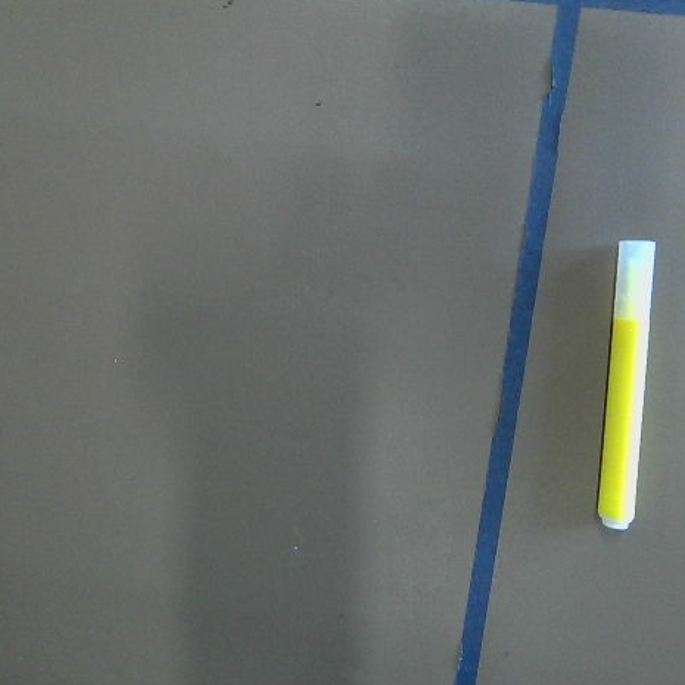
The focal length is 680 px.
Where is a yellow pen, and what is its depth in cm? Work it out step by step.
Pixel: (635, 254)
Opposite edges: (614, 529), (637, 240)
Apparent size = √((637 - 614)² + (529 - 240)²) = 290 px
Real size ≈ 13.3 cm
Depth = focal length × real size / apparent size = 680 × 13.3 / 290 = 31.2 cm
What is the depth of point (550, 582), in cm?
33.0
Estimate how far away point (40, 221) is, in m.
0.346
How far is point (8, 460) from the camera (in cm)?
35.7
